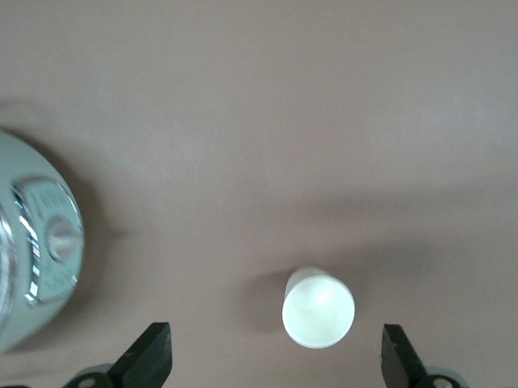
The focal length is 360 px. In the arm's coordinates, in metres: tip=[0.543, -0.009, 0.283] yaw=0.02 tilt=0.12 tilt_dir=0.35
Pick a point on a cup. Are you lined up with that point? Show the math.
Cup: at (319, 308)
Going straight down, the gripper lands at: (265, 247)
Error right in the picture ~ 0.054 m
Error up in the picture ~ -0.053 m
Picture right, in the arm's axes = (cos(yaw), sin(yaw)) = (cos(0.02), sin(0.02)) = (1.000, 0.020)
Picture up, in the arm's axes = (-sin(yaw), cos(yaw)) = (-0.020, 1.000)
Move = error right * picture right + error up * picture up = 0.054 * (1.000, 0.020) + (-0.053) * (-0.020, 1.000) = (0.055, -0.052) m
Target = tip + move = (0.543, -0.009) + (0.055, -0.052) = (0.598, -0.061) m
Length of the move = sqrt(0.055**2 + (-0.052)**2) = 0.076 m
Lined up (within 0.02 m)? 0.076 >= 0.02, so no
